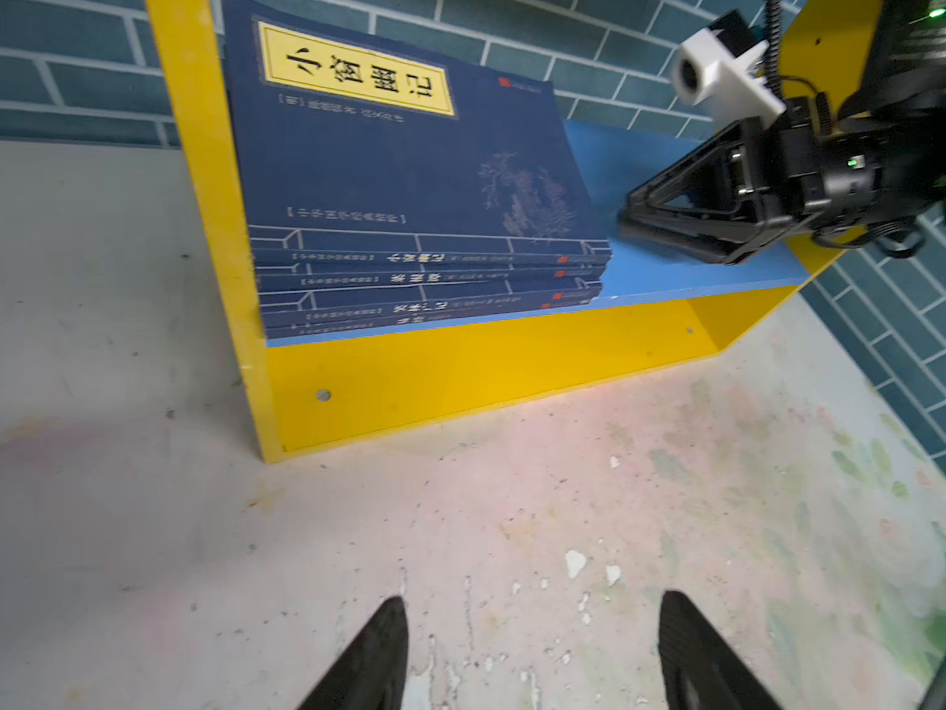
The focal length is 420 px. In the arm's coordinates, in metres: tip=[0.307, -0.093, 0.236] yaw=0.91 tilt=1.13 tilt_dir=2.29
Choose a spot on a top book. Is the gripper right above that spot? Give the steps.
Top book: at (403, 151)
Going straight down, the gripper lands at: (391, 672)
Error right in the picture ~ -0.055 m, ignoring height (the point only appears right of the landing spot because of the viewpoint)
Error up in the picture ~ 0.198 m
Picture right, in the arm's axes = (cos(yaw), sin(yaw)) = (cos(0.91), sin(0.91)) = (0.614, 0.790)
Picture up, in the arm's axes = (-sin(yaw), cos(yaw)) = (-0.790, 0.614)
Move = error right * picture right + error up * picture up = -0.055 * (0.614, 0.790) + 0.198 * (-0.790, 0.614) = (-0.190, 0.078) m
New position = tip + move = (0.307, -0.093) + (-0.190, 0.078) = (0.117, -0.015) m
Distance to move = sqrt((-0.190)**2 + 0.078**2) = 0.205 m
Lined up (within 0.02 m)? 0.205 >= 0.02, so no
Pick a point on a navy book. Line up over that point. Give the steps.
Navy book: at (306, 306)
Going straight down, the gripper lands at: (391, 672)
Error right in the picture ~ -0.078 m
Error up in the picture ~ 0.115 m
Picture right, in the arm's axes = (cos(yaw), sin(yaw)) = (cos(0.91), sin(0.91)) = (0.614, 0.790)
Picture up, in the arm's axes = (-sin(yaw), cos(yaw)) = (-0.790, 0.614)
Move = error right * picture right + error up * picture up = -0.078 * (0.614, 0.790) + 0.115 * (-0.790, 0.614) = (-0.139, 0.009) m
New position = tip + move = (0.307, -0.093) + (-0.139, 0.009) = (0.168, -0.084) m
Distance to move = sqrt((-0.139)**2 + 0.009**2) = 0.139 m
Lined up to begin with (within 0.02 m)? 0.139 >= 0.02, so no
